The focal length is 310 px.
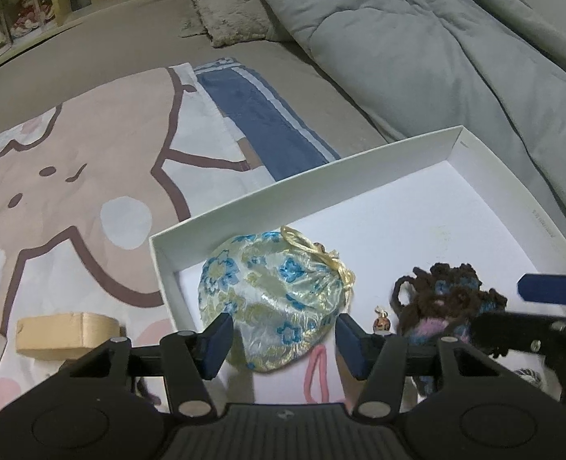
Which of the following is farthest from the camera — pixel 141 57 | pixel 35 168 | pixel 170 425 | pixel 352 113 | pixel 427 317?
pixel 141 57

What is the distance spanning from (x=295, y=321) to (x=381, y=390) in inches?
4.08

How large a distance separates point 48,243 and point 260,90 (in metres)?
0.29

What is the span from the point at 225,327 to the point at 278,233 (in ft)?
0.28

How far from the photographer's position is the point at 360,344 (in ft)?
0.34

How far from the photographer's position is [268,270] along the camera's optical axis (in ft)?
0.61

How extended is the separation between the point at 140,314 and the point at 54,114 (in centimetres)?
32.7

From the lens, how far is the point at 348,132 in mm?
350

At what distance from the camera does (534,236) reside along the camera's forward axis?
22.5cm

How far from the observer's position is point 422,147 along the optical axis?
25.8cm

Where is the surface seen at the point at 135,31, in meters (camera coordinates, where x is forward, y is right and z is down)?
(0.523, -0.334, -0.458)

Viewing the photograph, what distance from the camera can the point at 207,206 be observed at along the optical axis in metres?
0.24

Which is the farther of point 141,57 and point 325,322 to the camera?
point 141,57

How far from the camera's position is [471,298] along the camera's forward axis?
146 mm

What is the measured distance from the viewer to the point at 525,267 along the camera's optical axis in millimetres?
230

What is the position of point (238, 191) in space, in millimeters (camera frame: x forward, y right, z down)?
(252, -37, -33)

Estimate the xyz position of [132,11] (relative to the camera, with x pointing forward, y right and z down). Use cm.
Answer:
(58.2, -39.8, -59.1)

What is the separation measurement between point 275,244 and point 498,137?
258 millimetres

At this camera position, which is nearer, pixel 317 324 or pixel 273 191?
pixel 317 324

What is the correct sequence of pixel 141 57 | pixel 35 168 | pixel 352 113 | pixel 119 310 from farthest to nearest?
pixel 141 57 > pixel 352 113 > pixel 35 168 > pixel 119 310

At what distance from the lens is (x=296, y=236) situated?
0.647 ft

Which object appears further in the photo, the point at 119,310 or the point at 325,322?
the point at 119,310

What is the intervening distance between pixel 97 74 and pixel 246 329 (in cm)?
52.5
